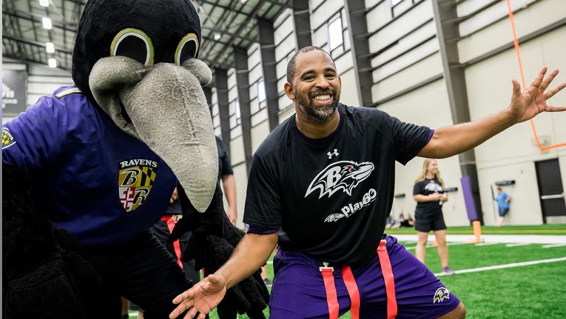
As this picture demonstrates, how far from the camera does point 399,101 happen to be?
1613 centimetres

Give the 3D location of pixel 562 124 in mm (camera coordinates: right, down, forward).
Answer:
(6694, -835, 11749)

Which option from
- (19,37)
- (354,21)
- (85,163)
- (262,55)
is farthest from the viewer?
(19,37)

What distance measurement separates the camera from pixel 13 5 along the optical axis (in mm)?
23765

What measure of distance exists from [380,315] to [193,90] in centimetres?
148

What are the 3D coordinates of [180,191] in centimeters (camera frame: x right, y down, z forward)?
(-45, 14, 220)

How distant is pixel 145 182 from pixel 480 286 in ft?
14.6

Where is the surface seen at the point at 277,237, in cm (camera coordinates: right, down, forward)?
(-3, 39, 244)

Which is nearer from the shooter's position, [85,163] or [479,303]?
[85,163]

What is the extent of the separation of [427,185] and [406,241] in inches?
214

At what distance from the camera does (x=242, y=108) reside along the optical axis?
25736 mm

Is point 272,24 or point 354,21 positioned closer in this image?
point 354,21

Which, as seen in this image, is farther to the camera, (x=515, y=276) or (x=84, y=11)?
(x=515, y=276)

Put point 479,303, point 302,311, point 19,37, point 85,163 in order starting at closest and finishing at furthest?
1. point 85,163
2. point 302,311
3. point 479,303
4. point 19,37

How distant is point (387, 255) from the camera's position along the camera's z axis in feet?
8.11

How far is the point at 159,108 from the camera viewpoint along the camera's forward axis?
5.53 feet

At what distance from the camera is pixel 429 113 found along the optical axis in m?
15.0

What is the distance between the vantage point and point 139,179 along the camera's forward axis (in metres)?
1.96

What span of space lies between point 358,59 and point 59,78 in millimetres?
21665

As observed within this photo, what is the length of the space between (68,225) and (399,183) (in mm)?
16251

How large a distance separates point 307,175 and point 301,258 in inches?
16.5

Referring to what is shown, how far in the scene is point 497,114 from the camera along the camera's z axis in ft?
7.69

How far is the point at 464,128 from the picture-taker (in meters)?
2.46
